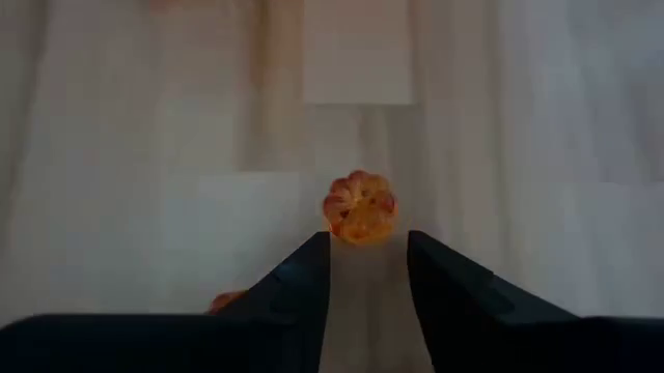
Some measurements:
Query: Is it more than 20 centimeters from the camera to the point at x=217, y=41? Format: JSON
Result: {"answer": false}
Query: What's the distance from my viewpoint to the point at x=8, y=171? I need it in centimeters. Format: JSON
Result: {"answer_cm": 11.1}
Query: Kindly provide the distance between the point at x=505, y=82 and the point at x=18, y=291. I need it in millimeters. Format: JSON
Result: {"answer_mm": 183}
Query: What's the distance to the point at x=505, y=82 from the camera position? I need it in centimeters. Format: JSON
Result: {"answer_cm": 13.3}
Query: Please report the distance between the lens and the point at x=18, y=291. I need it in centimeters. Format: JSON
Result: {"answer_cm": 10.3}
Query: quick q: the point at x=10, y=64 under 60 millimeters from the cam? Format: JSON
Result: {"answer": false}
